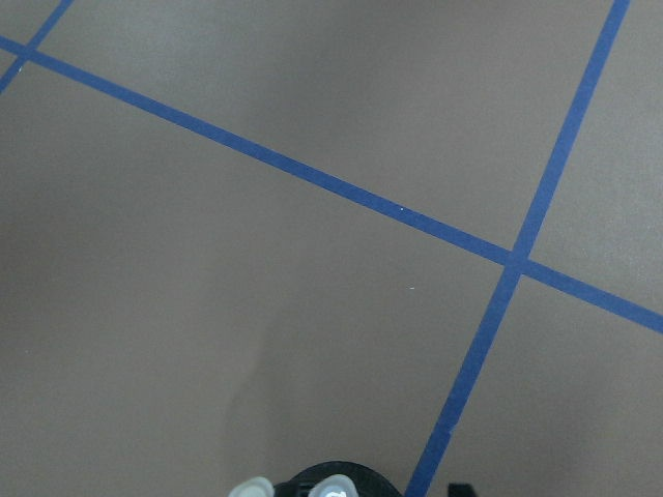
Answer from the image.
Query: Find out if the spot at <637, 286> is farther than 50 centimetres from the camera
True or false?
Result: False
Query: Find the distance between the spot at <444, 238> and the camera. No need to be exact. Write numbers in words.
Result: Twenty-nine centimetres
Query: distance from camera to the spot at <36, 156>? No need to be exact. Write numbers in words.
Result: Thirty-five centimetres
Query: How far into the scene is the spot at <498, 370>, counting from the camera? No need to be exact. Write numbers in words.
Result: Twenty-six centimetres
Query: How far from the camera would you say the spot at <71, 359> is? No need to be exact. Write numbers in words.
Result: Thirty centimetres
